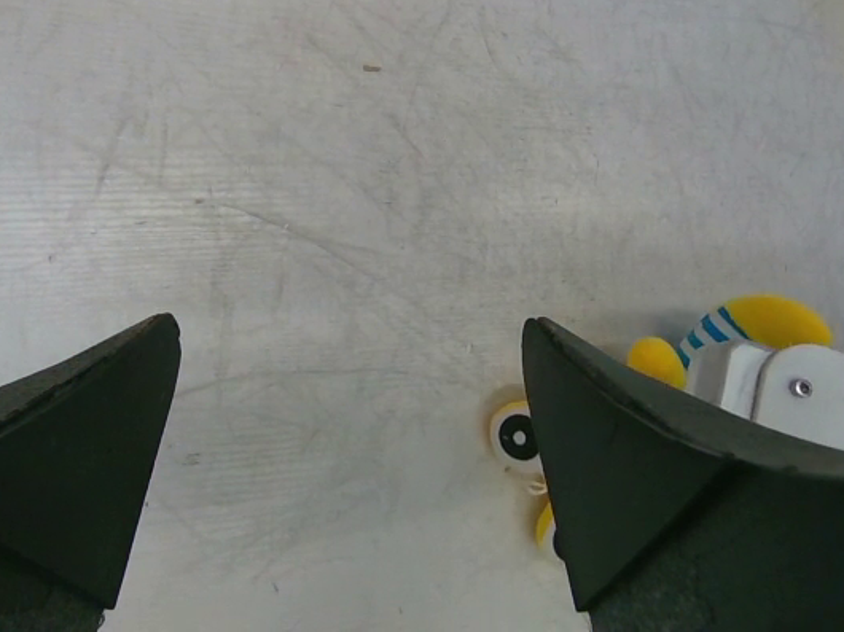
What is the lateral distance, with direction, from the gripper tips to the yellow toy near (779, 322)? right 22.5 centimetres
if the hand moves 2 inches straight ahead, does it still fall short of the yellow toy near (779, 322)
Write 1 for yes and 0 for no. 1
